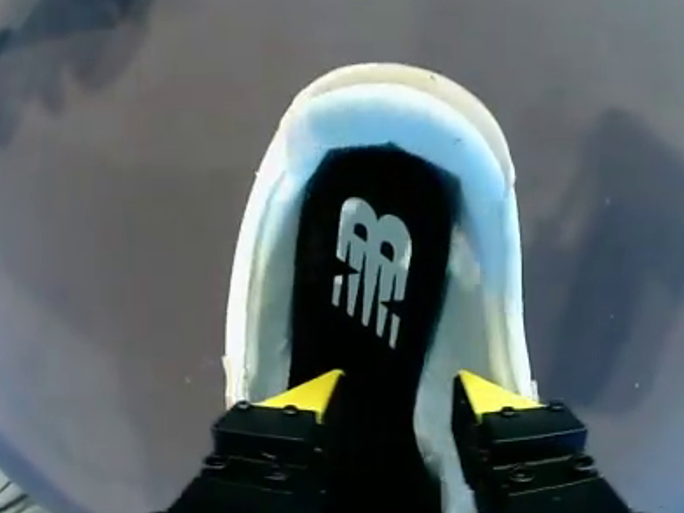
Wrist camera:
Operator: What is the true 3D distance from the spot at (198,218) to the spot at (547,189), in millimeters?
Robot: Roughly 188 mm in a straight line.
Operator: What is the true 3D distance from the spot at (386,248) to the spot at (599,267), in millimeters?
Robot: Roughly 132 mm in a straight line.
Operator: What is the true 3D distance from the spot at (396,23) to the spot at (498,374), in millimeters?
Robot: Roughly 179 mm in a straight line.
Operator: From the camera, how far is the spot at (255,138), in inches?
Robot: Close to 7.2 in.
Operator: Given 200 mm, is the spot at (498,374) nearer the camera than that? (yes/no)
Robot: Yes.
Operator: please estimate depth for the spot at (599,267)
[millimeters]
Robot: The spot at (599,267) sits about 170 mm away.
